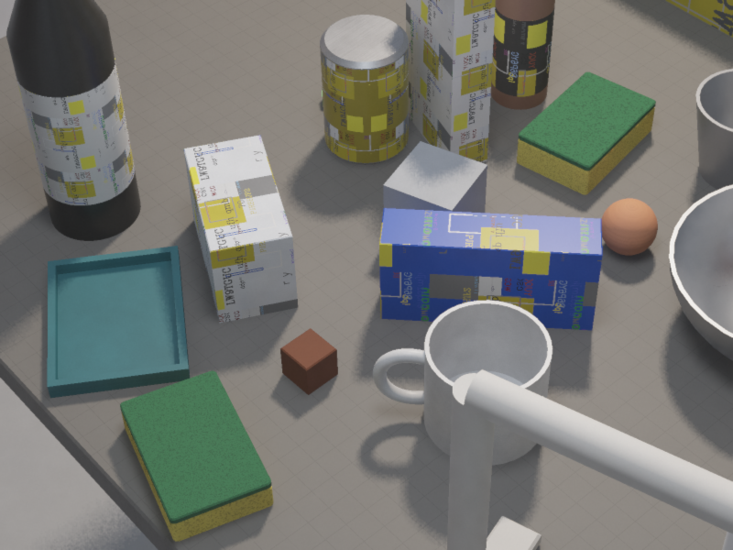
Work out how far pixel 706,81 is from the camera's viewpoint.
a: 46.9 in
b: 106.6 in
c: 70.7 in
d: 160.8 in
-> a
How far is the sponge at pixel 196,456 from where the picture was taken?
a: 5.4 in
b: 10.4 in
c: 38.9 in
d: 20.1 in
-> c
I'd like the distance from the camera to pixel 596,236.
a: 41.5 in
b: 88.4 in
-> a
